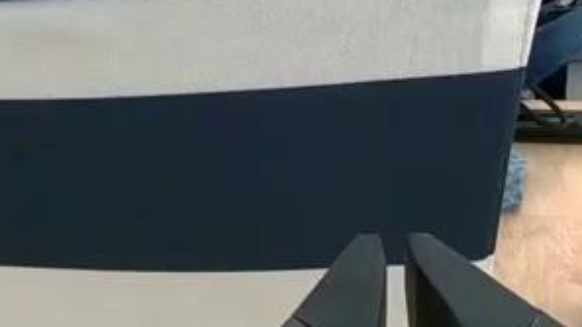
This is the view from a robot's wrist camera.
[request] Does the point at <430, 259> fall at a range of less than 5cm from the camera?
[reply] no
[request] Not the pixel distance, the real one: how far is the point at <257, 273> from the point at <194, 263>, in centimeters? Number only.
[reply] 2
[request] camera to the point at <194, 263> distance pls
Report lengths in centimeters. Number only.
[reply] 20
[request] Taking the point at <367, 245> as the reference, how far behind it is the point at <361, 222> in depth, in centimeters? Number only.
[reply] 8
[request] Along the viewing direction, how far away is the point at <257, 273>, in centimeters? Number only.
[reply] 20
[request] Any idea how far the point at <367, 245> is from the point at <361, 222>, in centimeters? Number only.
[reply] 8
